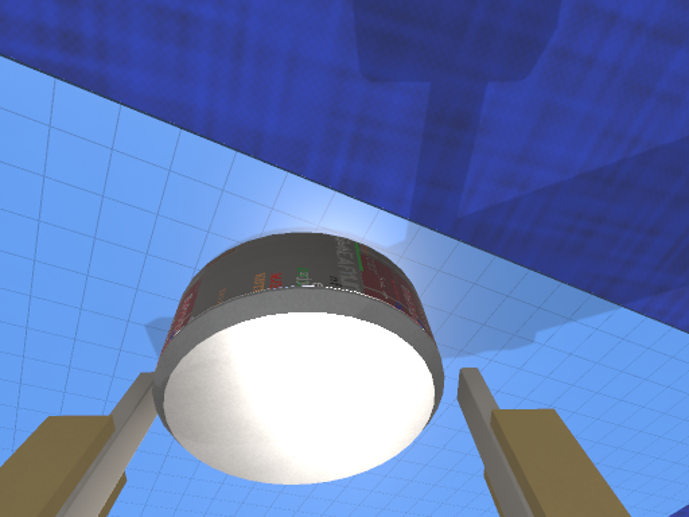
1. Right or left: which way to slide the gripper toward the spot at (637,86)?
right
2. Could you tell me the side and height adjustment to line the gripper up with the can? (in m) Digits only. Positive means right and down.
[-0.001, -0.022]
3. Tell me how far the end effector's fingertips are from the spot at (24,286). (in m) Digits only.
0.094
4. How far in front of the tool tip does the spot at (637,86) sit along the gripper's axis, ignoring sideways offset? (in m) Digits only.
0.008
5. left/right distance from the fingertips to the spot at (156,337)
(in m) Digits only. Use signs: + is right.
-0.054
6. wrist view, how much up or down to line the jaws with the spot at (637,86)? (in m) Digits only. Use signs: + is down.
-0.089
7. how far forward along the gripper's pointing direction is the spot at (156,337) relative to the finger tips
(in m) Digits only.
0.017
